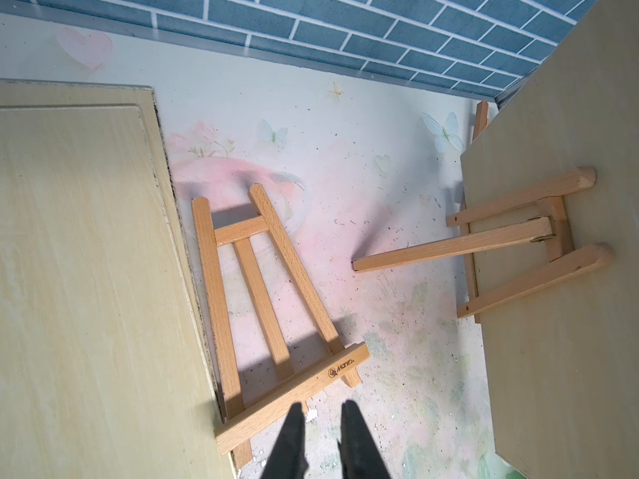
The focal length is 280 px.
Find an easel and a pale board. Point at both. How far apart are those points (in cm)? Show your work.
Easel: pixel (545, 229), depth ~ 25.4 cm
Pale board: pixel (609, 352), depth ~ 22.6 cm
Difference in the image plane ~ 9.9 cm
Depth difference = 25.4 - 22.6 = 2.8 cm
Distance = sqrt(difference in the image plane**2 + depth difference**2) = sqrt(9.9**2 + 2.8**2) = 10.3 cm
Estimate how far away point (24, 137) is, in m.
0.282
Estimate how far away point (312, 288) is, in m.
0.368
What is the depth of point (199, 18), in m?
0.384
